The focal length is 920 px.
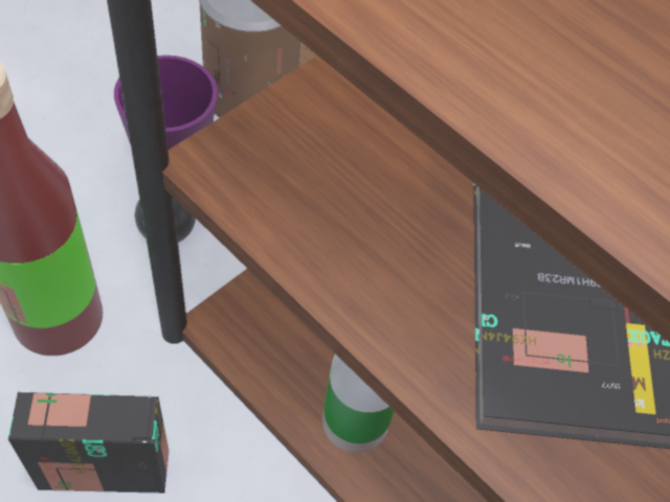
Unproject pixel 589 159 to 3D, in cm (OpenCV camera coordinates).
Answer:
(7.3, -2.6, 26.1)

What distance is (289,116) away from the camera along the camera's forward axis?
1.593 feet

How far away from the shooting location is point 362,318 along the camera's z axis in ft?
1.388

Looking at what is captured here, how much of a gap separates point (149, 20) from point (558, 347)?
225mm

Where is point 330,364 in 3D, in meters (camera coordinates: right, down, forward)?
(-0.003, 0.074, 0.599)

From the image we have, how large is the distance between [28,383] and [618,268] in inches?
17.60

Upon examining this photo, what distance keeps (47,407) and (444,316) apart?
0.730 ft

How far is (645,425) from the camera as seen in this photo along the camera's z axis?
38.9 centimetres

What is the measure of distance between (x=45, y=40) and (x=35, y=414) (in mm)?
378

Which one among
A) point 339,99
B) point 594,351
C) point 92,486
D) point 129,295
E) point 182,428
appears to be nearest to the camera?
point 594,351

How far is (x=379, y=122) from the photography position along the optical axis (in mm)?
488

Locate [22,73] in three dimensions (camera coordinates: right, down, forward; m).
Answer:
(-0.249, -0.142, 0.731)

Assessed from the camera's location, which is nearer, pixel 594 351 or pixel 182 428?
pixel 594 351

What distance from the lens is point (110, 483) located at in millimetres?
542

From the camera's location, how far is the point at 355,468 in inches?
22.13

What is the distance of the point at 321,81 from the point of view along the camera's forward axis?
501mm

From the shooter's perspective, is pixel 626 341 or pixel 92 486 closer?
pixel 626 341

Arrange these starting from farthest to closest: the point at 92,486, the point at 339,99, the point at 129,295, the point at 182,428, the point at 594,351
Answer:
the point at 129,295 > the point at 182,428 > the point at 92,486 > the point at 339,99 > the point at 594,351

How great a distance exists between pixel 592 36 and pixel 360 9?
2.89 inches

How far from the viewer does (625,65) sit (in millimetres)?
283

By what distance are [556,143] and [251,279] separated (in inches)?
15.29

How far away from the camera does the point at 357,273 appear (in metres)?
0.436

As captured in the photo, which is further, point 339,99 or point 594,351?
point 339,99
